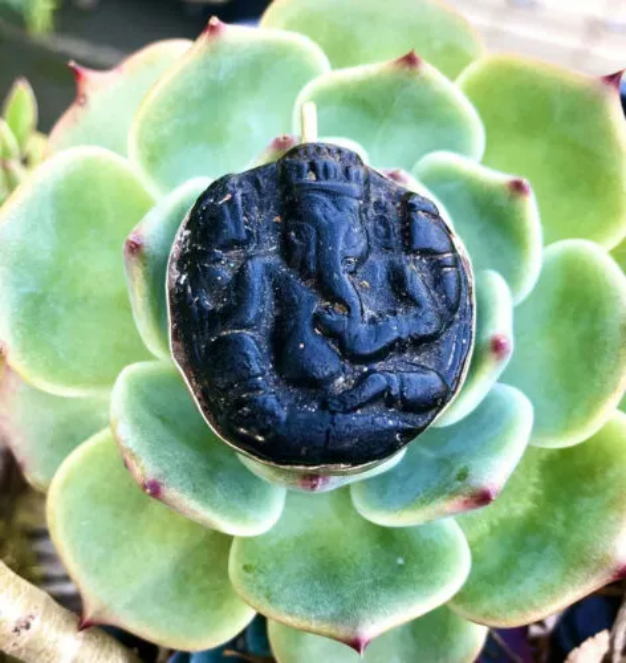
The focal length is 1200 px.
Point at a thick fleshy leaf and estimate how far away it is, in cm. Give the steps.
Location: (346, 570)
Opposite edges: (230, 568), (466, 573)
Size in pixels = sqrt((466 - 230)^2 + (573 - 568)^2) = 236 px
True size: about 2.3 cm
Depth = focal length * true size / size in pixels = 1200 * 2.3 / 236 = 11.7 cm
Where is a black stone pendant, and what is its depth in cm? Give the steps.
Location: (320, 310)
Opposite edges: (264, 167), (375, 462)
Size in pixels = sqrt((375 - 264)^2 + (462 - 167)^2) = 315 px
True size: about 2.6 cm
Depth = focal length * true size / size in pixels = 1200 * 2.6 / 315 = 9.9 cm
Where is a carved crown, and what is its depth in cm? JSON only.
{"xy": [324, 170], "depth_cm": 10.3}
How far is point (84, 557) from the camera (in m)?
0.118
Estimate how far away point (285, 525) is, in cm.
11.9
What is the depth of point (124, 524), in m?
0.120
